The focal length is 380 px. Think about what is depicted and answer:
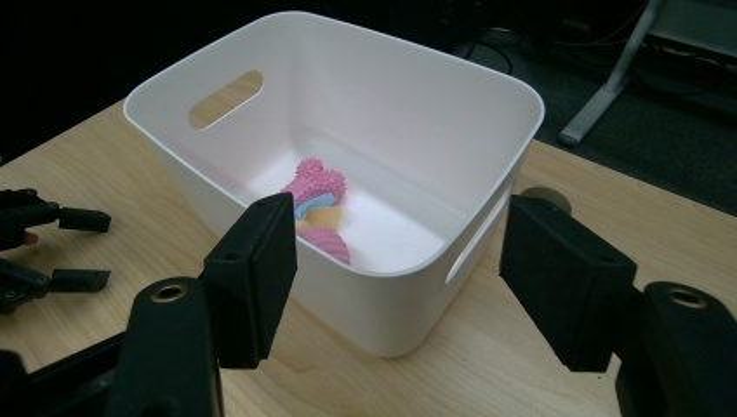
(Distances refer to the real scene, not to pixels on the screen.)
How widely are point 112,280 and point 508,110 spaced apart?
14.68 inches

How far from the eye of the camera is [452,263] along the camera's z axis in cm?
20.6

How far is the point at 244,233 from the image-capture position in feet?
0.261

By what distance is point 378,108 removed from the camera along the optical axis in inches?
13.88

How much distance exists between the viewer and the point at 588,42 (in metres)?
1.691

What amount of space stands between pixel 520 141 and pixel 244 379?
0.269m

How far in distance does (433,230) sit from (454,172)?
5.6cm

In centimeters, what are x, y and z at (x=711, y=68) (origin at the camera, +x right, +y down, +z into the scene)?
(140.1, -57.3, 152.4)

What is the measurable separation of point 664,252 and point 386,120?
10.75 inches

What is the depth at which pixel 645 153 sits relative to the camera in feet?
4.138

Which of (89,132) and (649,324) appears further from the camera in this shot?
(89,132)

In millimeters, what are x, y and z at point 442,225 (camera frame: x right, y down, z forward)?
(71, 14, 354)

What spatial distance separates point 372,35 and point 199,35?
2.143 feet

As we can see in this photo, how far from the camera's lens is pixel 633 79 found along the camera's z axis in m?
1.511

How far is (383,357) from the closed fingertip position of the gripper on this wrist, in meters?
0.205

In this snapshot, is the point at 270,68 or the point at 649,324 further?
the point at 270,68

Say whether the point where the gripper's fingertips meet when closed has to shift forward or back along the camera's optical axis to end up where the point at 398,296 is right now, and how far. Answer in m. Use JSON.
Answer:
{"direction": "forward", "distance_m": 0.072}

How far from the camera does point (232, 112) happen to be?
1.146ft

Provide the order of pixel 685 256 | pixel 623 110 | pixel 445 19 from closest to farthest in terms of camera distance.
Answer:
pixel 685 256
pixel 623 110
pixel 445 19

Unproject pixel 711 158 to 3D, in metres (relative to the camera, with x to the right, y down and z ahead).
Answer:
(1.133, -0.167, 1.230)

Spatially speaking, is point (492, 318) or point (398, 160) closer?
point (492, 318)

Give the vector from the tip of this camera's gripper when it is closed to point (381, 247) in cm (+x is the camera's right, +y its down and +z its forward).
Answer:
(0.4, 2.6, 23.3)

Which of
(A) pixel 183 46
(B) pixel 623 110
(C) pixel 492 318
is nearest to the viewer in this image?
(C) pixel 492 318

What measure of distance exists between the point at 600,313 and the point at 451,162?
0.894ft

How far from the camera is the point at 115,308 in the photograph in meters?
0.330

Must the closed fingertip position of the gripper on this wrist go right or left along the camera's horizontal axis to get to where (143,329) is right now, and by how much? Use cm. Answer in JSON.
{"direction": "left", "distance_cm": 4.3}

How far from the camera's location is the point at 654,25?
4.101 ft
